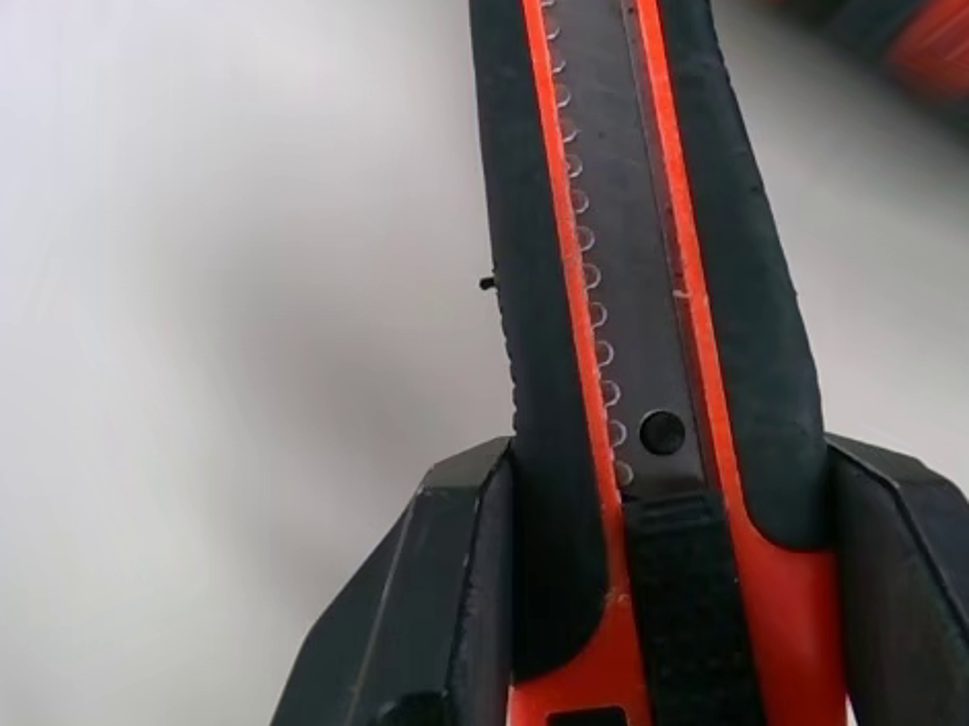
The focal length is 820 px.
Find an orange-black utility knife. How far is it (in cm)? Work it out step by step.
Position in the image: (677, 694)
Edge pixels: (518, 410), (817, 393)
Apparent size = √((817 - 518)² + (410 - 393)²) = 299 px
Real size ≈ 3.2 cm
Depth = focal length · real size / apparent size = 820 · 3.2 / 299 = 8.8 cm
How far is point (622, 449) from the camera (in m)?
0.087
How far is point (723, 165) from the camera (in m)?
0.095
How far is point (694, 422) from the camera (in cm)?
8.7
